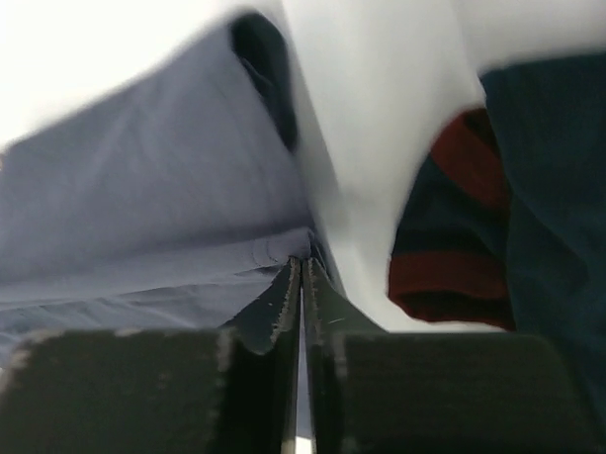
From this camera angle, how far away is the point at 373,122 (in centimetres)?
17.7

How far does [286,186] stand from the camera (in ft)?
0.657

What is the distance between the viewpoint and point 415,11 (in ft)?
0.493

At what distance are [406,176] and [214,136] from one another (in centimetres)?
10.7

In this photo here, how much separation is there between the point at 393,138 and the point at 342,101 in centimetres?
3.0

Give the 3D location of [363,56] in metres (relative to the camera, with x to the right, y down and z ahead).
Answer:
(0.027, -0.076, 0.169)

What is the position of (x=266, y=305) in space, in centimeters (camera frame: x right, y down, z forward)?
(-1.0, 2.0, 10.0)

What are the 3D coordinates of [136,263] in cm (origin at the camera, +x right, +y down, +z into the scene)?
(-11.9, 2.5, 27.1)

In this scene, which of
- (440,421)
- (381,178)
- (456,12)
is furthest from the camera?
(381,178)

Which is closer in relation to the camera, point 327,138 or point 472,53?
point 472,53

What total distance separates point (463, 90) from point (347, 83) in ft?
0.170

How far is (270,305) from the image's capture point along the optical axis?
100mm

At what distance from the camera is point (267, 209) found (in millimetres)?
208

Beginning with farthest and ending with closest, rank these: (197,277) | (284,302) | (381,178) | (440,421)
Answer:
1. (197,277)
2. (381,178)
3. (284,302)
4. (440,421)

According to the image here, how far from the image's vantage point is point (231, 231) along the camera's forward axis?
224mm

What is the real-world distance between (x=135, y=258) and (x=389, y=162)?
192 mm

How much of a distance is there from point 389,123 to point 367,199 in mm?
38

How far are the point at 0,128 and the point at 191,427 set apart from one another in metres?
0.428

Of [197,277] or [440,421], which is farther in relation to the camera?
[197,277]

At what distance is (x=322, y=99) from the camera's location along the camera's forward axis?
0.185 m

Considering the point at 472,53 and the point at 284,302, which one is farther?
the point at 472,53

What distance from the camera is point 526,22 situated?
0.434 ft

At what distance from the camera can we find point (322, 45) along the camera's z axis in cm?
17.5
